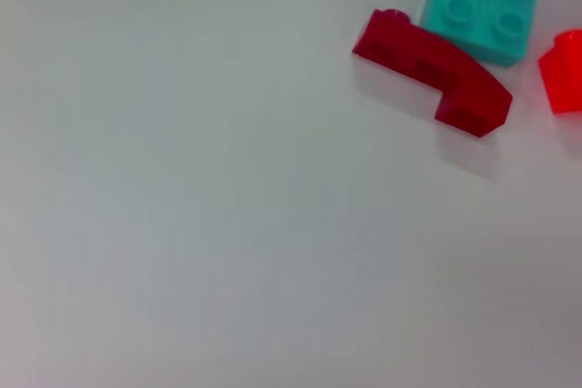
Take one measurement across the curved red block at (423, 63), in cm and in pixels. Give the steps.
Real size: about 4.7 cm
Opposite edges: (368, 19), (500, 125)
Apparent size = sqrt((500 - 368)^2 + (125 - 19)^2) = 169 px
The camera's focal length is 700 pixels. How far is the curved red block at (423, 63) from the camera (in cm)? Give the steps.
Depth = focal length * real size / apparent size = 700 * 4.7 / 169 = 19.5 cm
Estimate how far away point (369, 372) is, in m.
0.192
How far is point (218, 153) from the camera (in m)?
0.206
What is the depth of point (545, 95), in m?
0.223
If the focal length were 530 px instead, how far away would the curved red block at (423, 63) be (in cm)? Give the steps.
Depth = focal length * real size / apparent size = 530 * 4.7 / 169 = 14.7 cm
